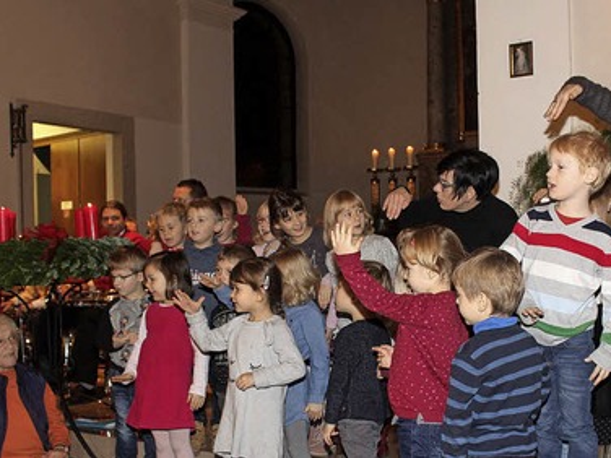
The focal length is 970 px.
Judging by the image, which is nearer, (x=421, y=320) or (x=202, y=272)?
(x=421, y=320)

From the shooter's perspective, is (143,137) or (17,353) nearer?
(17,353)

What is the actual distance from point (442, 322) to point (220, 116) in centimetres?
999

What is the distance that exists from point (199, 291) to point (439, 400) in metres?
2.00

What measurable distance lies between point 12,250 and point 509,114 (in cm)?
332

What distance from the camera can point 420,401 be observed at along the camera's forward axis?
3.77 meters

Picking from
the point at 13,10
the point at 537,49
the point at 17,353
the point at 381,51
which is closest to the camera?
the point at 17,353

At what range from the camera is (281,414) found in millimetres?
4479

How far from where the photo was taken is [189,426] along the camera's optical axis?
4808 millimetres

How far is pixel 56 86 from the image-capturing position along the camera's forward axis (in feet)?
37.1

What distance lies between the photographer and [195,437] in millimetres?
5621

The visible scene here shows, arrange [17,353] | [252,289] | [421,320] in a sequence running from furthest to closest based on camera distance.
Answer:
[17,353] → [252,289] → [421,320]

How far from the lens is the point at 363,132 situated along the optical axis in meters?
17.5

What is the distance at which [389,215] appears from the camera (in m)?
5.03

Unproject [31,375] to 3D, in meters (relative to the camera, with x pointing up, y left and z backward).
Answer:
(-0.78, 1.45, -5.25)

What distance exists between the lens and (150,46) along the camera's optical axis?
12527mm

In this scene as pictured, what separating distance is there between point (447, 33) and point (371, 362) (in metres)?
9.97

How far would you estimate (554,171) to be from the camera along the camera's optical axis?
3.71 m

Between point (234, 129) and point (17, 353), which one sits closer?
point (17, 353)

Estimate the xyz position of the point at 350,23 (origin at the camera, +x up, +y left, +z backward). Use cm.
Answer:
(375, -82, -1769)

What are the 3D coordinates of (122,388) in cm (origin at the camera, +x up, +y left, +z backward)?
(-86, 97, -525)

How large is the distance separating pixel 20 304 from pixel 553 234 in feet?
13.2

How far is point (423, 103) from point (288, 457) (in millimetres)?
13015
